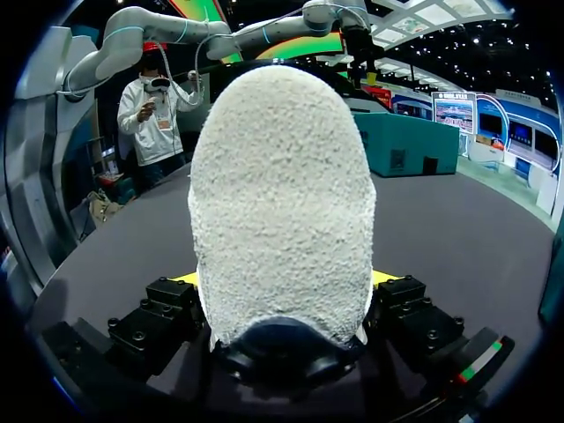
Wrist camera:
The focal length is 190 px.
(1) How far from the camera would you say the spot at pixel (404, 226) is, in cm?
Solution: About 19.3 centimeters.
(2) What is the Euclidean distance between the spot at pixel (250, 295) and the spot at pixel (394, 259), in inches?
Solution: About 5.8 inches.
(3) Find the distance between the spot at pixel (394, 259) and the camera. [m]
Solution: About 0.146 meters.
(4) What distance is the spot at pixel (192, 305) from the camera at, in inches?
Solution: About 2.7 inches.
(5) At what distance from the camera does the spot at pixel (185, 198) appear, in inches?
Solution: About 13.2 inches.
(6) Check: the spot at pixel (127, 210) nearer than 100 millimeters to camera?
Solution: No.
